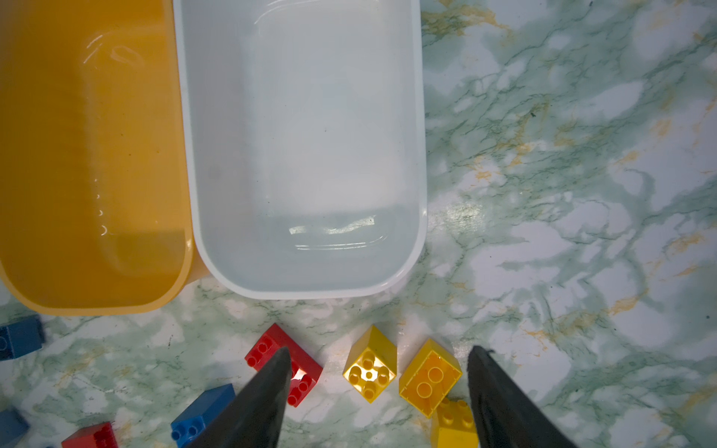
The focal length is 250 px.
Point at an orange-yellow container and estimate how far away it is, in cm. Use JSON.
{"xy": [98, 252], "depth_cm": 24.0}
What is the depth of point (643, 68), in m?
0.21
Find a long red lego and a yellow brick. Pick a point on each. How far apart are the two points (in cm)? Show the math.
Long red lego: pixel (307, 370), depth ~ 22.4 cm
Yellow brick: pixel (369, 370), depth ~ 19.7 cm
Offset across the image ~ 5.9 cm
Depth offset = 22.4 - 19.7 = 2.7 cm
Total distance = sqrt(offset across the image**2 + depth offset**2) = sqrt(5.9**2 + 2.7**2) = 6.5 cm
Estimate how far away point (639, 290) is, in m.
0.22
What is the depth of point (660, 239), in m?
0.21
